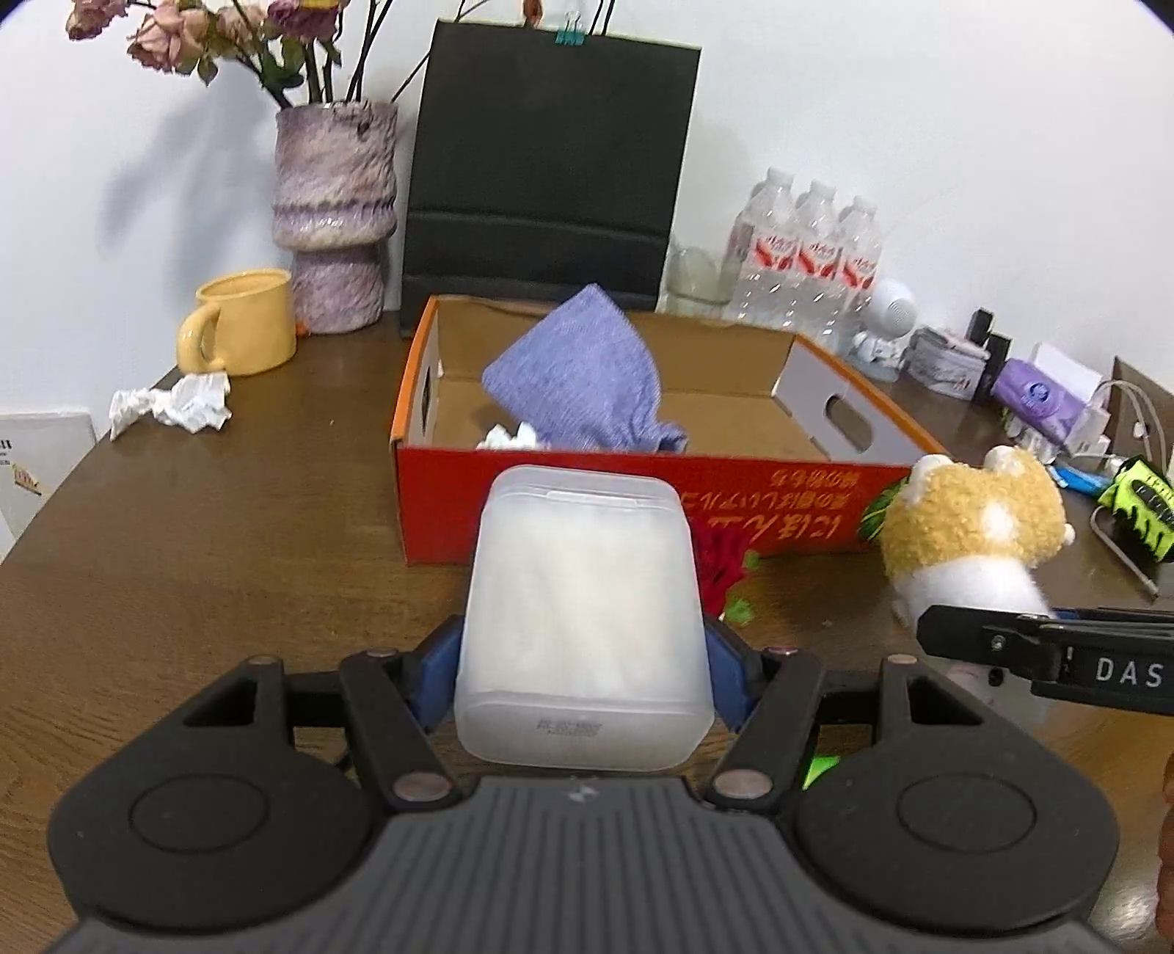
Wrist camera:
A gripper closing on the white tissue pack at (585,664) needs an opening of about 2.3 inches.
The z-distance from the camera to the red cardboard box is 17.5 inches.
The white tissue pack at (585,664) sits 4.8 inches from the camera.
